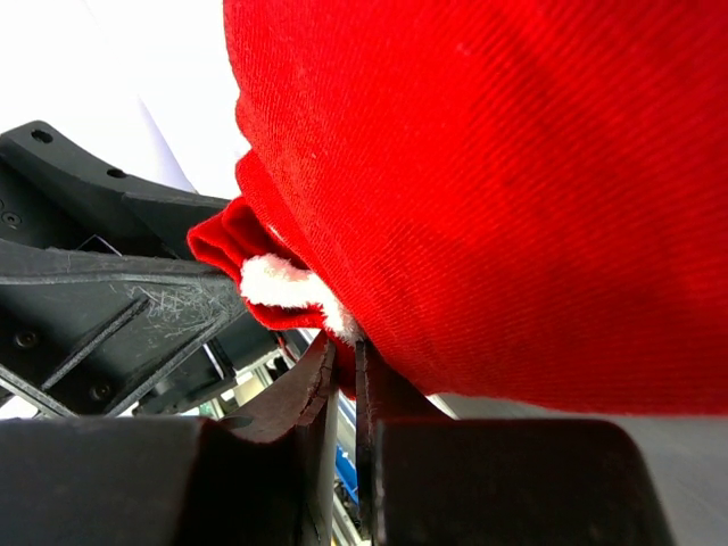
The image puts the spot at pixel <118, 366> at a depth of 17.0 centimetres.
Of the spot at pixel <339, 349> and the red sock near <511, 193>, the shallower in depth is the red sock near <511, 193>.
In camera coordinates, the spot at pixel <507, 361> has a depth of 8.2 centimetres.
